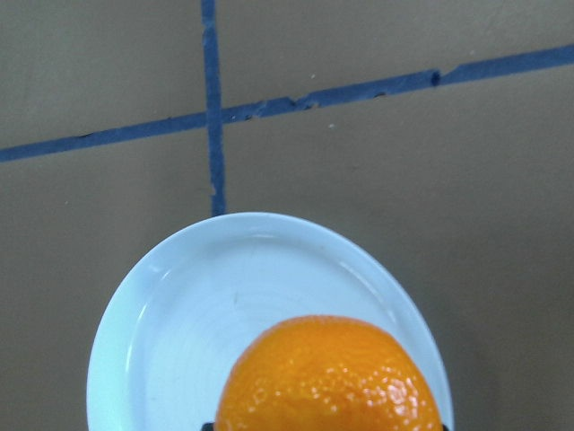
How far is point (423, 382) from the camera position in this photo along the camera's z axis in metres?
0.162

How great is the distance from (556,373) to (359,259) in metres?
0.100

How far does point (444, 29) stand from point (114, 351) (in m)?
0.252

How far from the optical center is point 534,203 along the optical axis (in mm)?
197

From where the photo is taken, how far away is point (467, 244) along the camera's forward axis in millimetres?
202

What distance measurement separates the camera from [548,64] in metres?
0.202

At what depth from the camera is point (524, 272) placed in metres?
0.194

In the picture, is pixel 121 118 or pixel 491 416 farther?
pixel 121 118

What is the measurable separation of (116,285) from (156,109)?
11.3 cm

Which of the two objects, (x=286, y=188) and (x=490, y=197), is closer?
(x=490, y=197)

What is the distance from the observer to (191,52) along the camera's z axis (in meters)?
0.261

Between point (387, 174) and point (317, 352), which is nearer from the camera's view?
point (317, 352)

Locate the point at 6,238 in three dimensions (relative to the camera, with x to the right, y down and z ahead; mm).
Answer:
(-194, 17, 285)

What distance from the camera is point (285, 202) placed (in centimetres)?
23.1

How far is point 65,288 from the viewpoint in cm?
26.6

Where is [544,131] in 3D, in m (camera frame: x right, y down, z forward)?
(0.124, -0.040, 0.199)

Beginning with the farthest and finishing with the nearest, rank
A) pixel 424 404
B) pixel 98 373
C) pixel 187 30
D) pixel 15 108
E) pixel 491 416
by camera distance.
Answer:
1. pixel 15 108
2. pixel 187 30
3. pixel 98 373
4. pixel 491 416
5. pixel 424 404

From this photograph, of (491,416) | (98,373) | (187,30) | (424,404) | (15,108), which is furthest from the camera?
(15,108)

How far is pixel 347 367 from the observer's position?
5.63 inches

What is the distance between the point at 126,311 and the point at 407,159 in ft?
0.576

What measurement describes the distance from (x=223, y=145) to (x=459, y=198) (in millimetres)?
134

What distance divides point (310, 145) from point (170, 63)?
11.0cm

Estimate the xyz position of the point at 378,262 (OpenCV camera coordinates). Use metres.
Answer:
(0.046, 0.025, 0.212)
